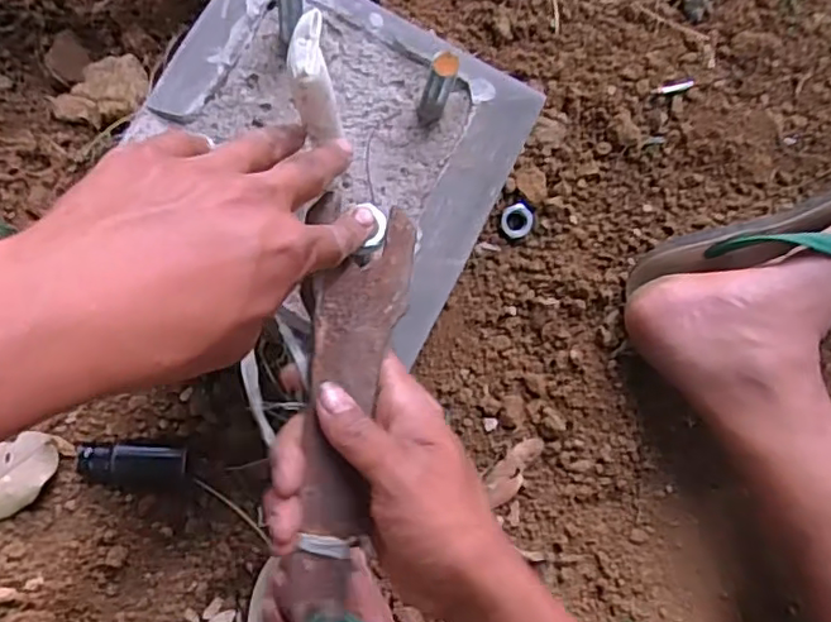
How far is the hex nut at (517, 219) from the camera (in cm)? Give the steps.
Endpoints: (517, 202), (517, 240)
True size ≈ 2.9 cm
Size in the image = 240 - 202 = 38 px
Focal length ≈ 710 px
Depth = focal length · true size / size in the image = 710 · 2.9 / 38 = 54.2 cm
